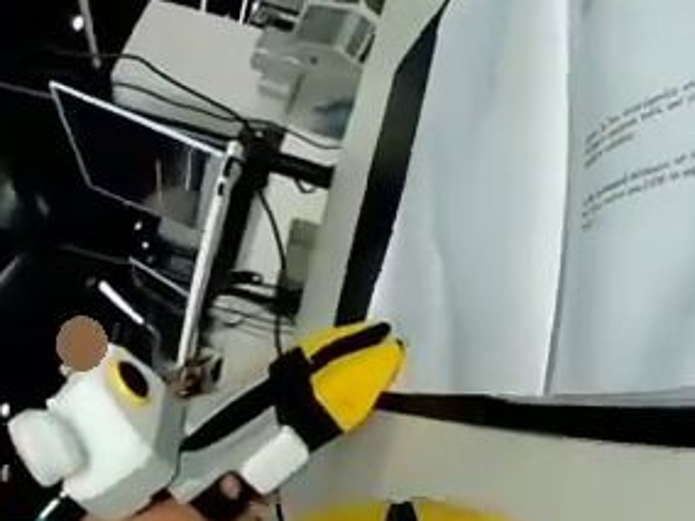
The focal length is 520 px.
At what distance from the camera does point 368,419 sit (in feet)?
0.90

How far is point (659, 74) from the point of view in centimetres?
11.0

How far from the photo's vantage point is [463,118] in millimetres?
254

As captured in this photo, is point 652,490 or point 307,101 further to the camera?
point 307,101

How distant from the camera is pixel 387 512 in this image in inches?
3.99

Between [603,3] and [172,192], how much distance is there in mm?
681

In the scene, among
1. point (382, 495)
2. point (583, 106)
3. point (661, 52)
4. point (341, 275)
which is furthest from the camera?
point (341, 275)

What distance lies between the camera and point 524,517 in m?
0.13

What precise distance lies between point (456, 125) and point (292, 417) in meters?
0.17

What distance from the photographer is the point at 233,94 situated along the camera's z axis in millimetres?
4230

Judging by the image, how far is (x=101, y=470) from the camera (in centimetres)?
21.2

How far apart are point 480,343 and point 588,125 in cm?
7.9

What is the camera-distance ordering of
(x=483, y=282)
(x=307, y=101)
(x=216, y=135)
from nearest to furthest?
(x=483, y=282) < (x=216, y=135) < (x=307, y=101)

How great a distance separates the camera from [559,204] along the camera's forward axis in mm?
144

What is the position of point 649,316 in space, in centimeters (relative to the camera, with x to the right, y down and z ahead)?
(6.4, 1.2, 9.6)

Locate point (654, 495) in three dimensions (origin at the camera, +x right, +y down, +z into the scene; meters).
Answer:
(0.066, 0.051, 0.089)

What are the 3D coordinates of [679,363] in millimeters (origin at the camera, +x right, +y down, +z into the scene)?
(65, 20, 84)

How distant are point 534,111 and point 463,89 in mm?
104

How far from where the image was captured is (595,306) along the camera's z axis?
0.12 meters

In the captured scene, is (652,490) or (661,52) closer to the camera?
(652,490)

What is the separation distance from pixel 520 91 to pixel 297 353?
17.8cm

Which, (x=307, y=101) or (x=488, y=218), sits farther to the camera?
(x=307, y=101)

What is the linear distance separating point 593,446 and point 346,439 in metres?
0.21
